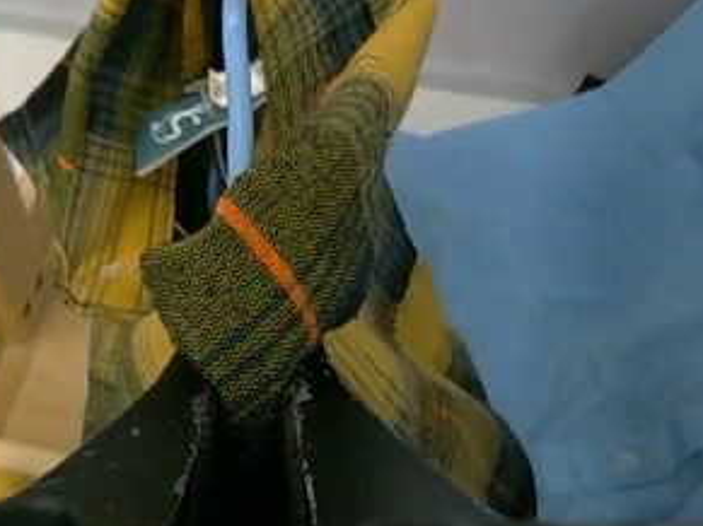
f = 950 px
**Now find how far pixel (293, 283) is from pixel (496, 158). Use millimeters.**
Best guess: 534 mm.

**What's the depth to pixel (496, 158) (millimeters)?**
Estimated at 627 mm.

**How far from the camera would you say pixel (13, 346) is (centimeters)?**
Estimated at 58.7 cm.

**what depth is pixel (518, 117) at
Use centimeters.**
About 64.8 cm from the camera.

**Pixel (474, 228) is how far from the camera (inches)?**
Depth: 23.4 in.

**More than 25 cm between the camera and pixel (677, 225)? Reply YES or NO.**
YES

